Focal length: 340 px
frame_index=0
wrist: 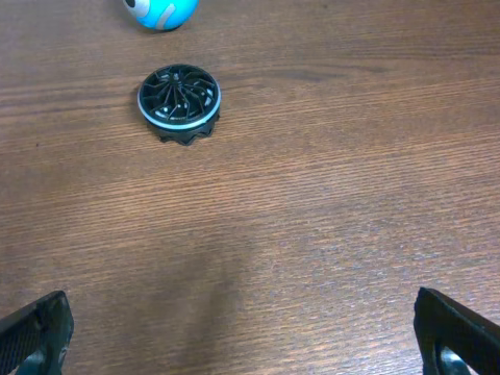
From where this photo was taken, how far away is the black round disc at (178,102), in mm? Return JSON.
{"estimate_mm": 209}
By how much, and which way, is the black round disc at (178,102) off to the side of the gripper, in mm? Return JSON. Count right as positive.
{"right_mm": -35}
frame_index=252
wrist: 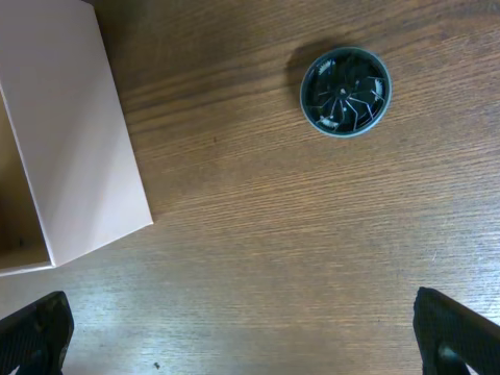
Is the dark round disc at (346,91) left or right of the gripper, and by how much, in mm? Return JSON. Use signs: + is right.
{"right_mm": 65}
